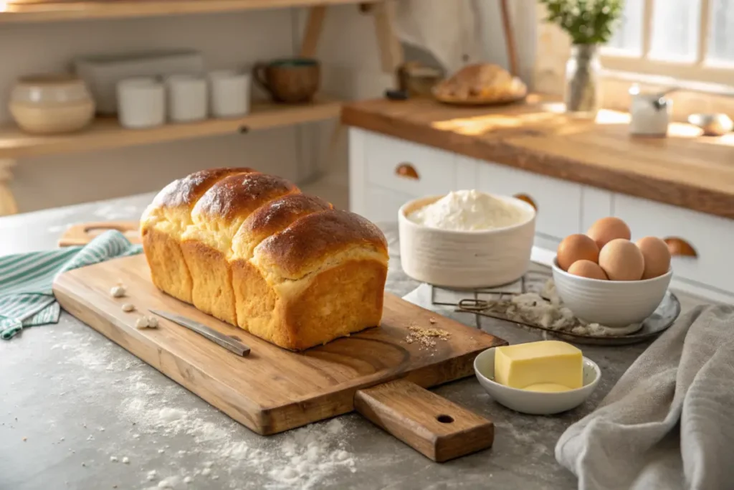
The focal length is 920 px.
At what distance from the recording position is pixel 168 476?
87 cm

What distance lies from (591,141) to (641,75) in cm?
62

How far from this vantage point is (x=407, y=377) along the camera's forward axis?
1.04m

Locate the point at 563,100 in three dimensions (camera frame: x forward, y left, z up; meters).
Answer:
(2.89, -0.62, 0.45)

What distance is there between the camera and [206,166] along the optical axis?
3641 mm

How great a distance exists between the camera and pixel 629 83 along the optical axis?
2.84m

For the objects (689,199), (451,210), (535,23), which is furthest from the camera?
(535,23)

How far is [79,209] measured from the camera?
1.94 metres

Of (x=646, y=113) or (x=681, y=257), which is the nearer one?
(x=681, y=257)

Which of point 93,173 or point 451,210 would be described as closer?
point 451,210

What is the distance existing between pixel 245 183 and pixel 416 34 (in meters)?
2.17

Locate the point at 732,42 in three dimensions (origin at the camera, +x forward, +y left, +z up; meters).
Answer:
(2.59, -1.03, 0.57)

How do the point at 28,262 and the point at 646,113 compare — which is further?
the point at 646,113

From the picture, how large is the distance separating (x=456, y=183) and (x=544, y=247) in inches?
15.5

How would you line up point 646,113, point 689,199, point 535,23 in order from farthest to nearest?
point 535,23
point 646,113
point 689,199

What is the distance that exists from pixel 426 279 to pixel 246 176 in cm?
29

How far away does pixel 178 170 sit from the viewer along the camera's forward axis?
3.60m

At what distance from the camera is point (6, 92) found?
3105 mm

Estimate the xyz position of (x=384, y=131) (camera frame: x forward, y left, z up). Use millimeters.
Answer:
(2770, -53, 340)

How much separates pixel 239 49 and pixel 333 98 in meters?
0.47

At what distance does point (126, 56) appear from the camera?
3332 mm

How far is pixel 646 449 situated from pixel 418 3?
2.57 m

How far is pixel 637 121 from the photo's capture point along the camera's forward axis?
93.1 inches
